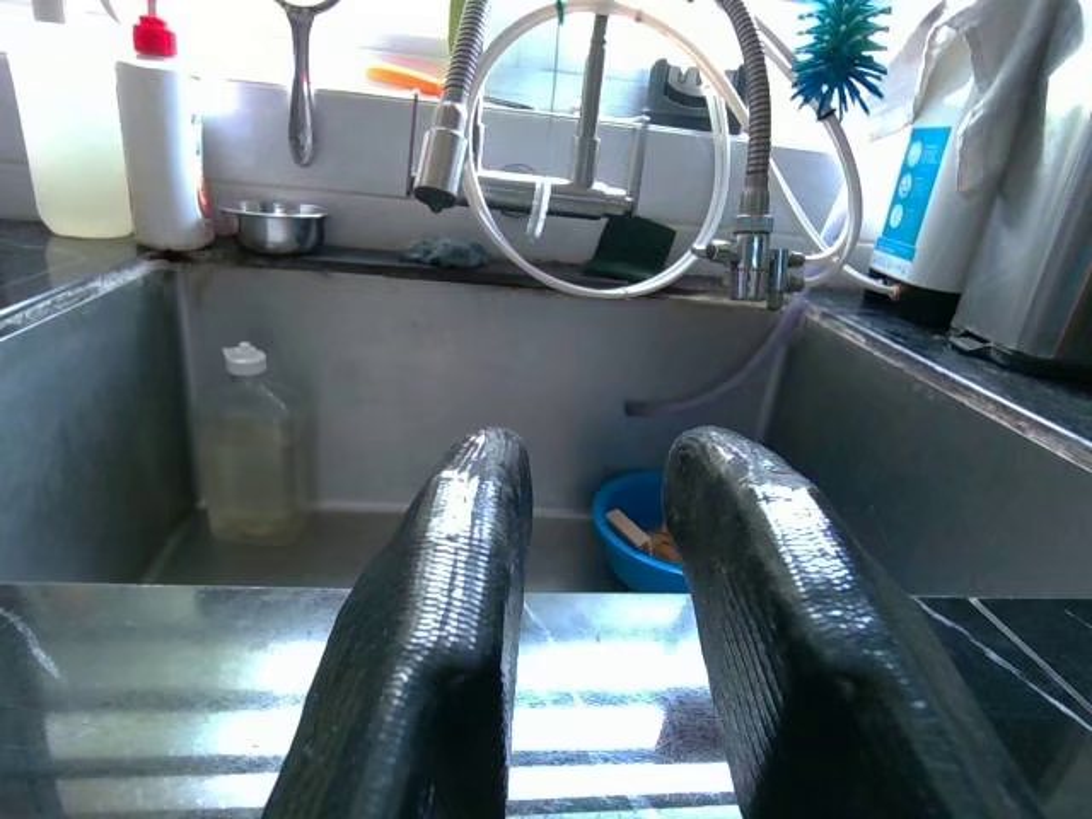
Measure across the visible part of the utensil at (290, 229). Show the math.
Physical size ≈ 6.3 cm
Endpoints: (240, 226), (323, 231)
Size in pixels = sqrt((323 - 240)^2 + (231 - 226)^2) = 83 px
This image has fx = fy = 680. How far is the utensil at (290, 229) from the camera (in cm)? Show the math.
Depth = focal length * physical size / size in pixels = 680 * 6.3 / 83 = 51.6 cm
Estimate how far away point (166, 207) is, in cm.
50.8
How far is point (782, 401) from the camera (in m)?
0.611
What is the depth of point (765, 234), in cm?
42.2
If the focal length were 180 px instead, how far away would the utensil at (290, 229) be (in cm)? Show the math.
Depth = focal length * physical size / size in pixels = 180 * 6.3 / 83 = 13.7 cm
